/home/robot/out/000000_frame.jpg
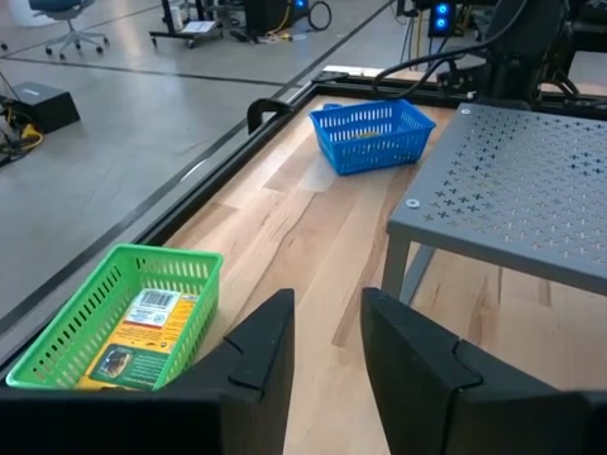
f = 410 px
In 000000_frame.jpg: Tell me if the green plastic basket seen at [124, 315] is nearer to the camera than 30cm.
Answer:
no
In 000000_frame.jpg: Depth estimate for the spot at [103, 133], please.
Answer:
~274.3cm
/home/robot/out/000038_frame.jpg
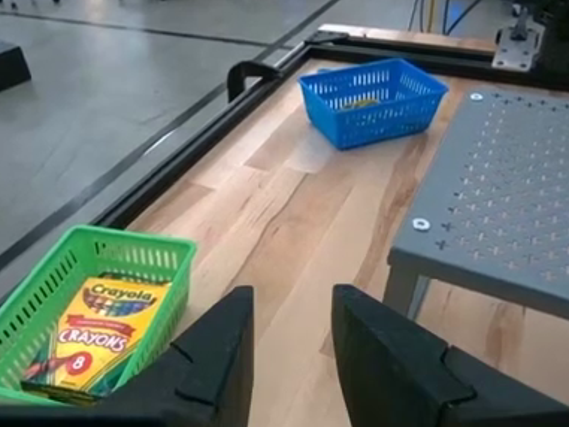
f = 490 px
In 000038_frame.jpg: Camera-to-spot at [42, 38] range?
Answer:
~353.6cm
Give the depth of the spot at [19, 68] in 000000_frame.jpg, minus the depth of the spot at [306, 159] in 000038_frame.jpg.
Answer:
332.7cm
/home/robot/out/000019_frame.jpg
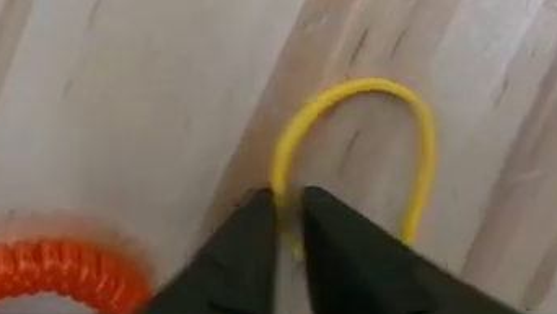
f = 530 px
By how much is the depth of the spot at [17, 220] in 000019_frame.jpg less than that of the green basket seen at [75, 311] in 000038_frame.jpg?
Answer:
25.2cm
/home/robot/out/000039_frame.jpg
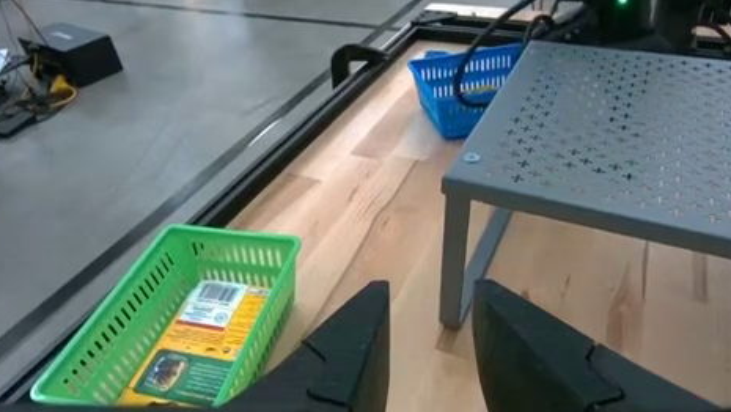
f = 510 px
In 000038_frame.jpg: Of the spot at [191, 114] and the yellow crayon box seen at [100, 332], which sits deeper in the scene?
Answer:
the spot at [191, 114]
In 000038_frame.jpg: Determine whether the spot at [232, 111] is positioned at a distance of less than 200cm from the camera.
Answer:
yes
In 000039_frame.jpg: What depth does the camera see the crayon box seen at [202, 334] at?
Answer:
~35.3cm
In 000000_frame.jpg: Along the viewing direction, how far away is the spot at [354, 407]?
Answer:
~31.3cm
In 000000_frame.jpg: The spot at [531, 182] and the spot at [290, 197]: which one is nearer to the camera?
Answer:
the spot at [531, 182]
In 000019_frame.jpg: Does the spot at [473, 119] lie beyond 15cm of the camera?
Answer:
no
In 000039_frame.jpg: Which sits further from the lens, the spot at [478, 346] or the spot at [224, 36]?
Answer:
the spot at [224, 36]
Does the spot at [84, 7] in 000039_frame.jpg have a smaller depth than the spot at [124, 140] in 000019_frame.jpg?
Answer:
no
